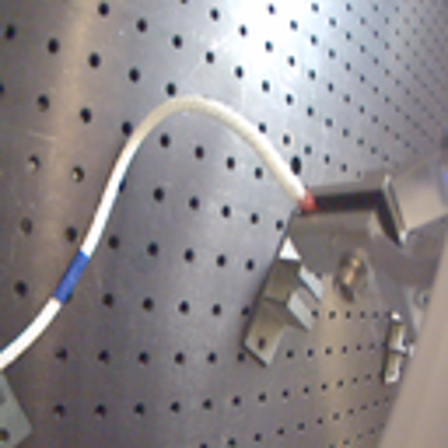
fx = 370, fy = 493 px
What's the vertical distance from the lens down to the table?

19.5 cm

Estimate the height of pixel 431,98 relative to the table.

0.0 cm

